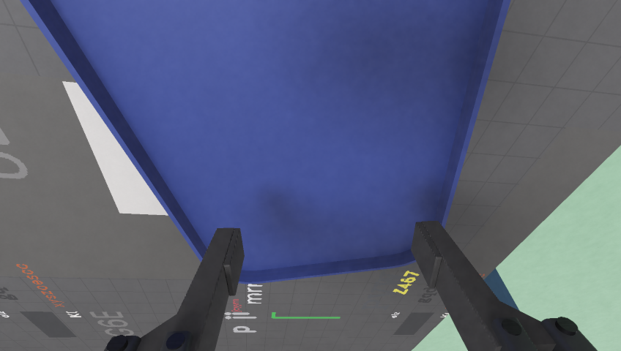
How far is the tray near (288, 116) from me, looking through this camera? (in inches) 6 in
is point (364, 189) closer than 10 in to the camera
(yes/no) Yes
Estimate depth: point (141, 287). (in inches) 10 in
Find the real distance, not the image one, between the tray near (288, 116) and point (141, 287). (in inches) 8 in
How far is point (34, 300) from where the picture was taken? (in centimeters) 27 cm
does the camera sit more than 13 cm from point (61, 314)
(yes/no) Yes
